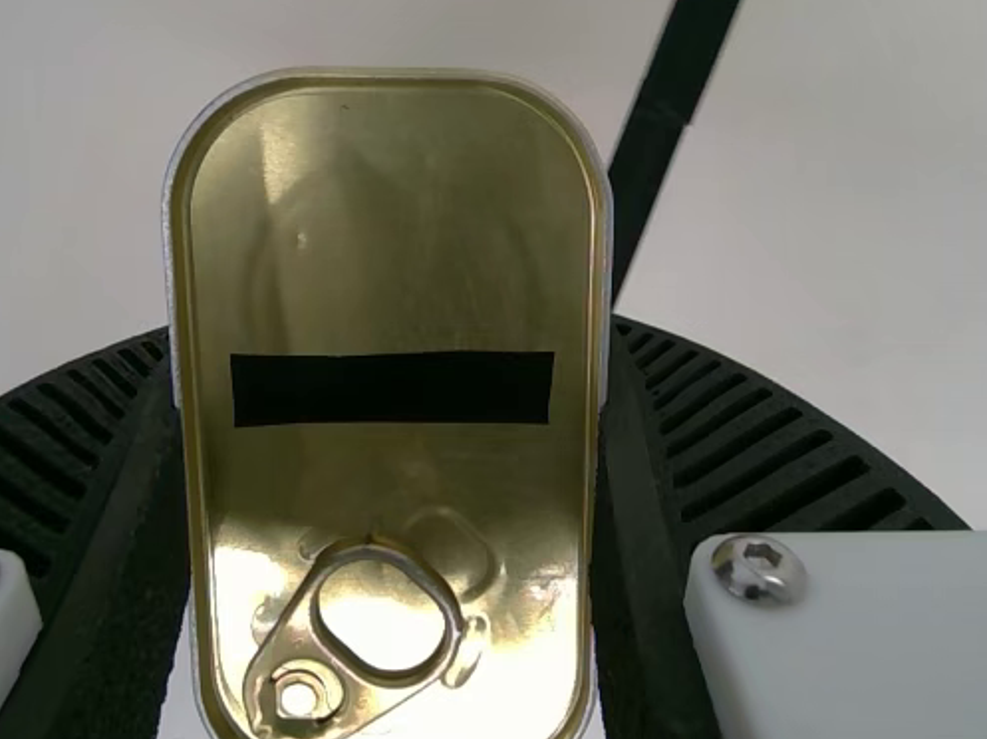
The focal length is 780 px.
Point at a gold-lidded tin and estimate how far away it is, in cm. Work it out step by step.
Pixel: (386, 237)
Opposite edges: (183, 417), (596, 417)
Size in the image = 596 − 183 = 413 px
True size ≈ 5.2 cm
Depth = focal length × true size / size in the image = 780 × 5.2 / 413 = 9.8 cm
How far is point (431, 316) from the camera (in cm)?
9.8
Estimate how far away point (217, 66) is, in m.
0.26
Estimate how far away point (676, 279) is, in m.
0.25
